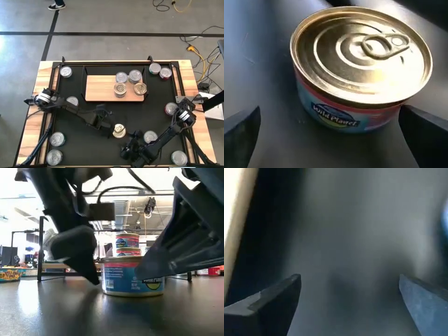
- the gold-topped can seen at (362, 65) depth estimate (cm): 10.9
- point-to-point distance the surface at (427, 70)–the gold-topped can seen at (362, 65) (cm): 3.5
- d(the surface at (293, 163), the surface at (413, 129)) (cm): 7.1
